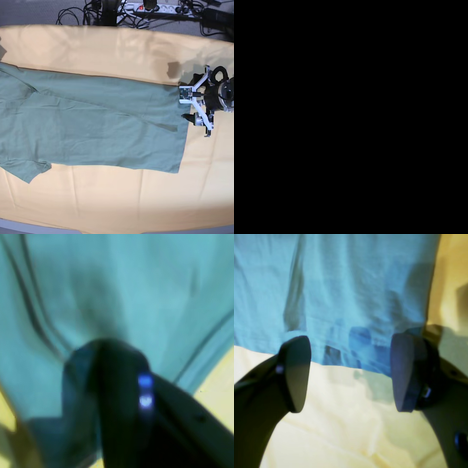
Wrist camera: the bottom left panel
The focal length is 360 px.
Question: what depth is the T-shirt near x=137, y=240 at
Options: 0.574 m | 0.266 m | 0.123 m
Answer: 0.123 m

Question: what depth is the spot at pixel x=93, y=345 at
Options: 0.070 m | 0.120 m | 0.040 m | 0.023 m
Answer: 0.120 m

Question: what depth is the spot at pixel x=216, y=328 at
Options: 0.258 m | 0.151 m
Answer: 0.151 m

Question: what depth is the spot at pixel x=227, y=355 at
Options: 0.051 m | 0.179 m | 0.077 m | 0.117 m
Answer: 0.179 m

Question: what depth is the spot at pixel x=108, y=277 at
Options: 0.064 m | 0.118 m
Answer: 0.118 m

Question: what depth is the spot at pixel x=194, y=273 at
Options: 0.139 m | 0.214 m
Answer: 0.139 m

